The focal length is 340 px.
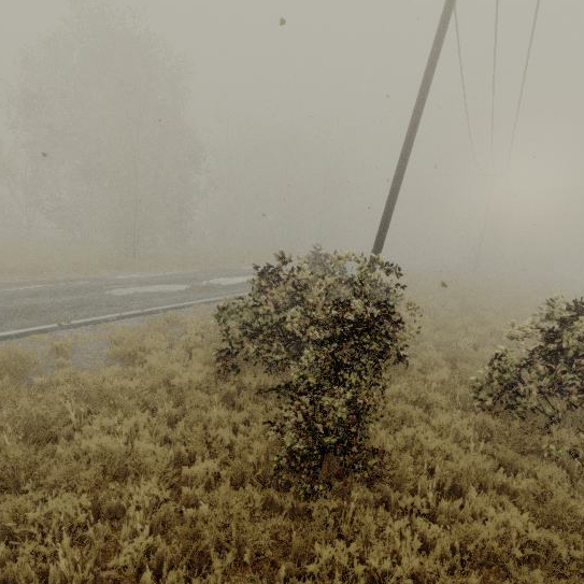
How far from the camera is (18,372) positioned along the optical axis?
722 cm

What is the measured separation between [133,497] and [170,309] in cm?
958

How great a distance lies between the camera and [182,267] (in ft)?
80.9

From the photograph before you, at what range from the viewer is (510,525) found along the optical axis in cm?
381

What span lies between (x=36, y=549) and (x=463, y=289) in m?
25.0

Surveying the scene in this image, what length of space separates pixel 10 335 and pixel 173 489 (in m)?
7.28

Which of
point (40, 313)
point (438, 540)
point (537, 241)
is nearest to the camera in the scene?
point (438, 540)

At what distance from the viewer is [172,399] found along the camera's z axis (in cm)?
690

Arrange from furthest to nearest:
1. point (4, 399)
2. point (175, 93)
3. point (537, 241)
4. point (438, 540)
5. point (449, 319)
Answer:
point (537, 241) → point (175, 93) → point (449, 319) → point (4, 399) → point (438, 540)

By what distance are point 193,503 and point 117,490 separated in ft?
3.10

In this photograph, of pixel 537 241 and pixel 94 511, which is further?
pixel 537 241

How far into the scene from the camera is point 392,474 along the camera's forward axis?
4755 millimetres

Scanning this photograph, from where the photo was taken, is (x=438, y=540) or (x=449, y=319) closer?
(x=438, y=540)

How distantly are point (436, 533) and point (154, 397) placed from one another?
5.34 m

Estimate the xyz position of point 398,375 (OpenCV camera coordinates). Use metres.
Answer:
(2.68, 2.12, 8.39)

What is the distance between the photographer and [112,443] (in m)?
4.99

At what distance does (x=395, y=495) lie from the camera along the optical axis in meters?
4.55

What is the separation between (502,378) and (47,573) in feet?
23.8

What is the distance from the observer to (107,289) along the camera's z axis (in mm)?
14510

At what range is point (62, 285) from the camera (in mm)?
14688
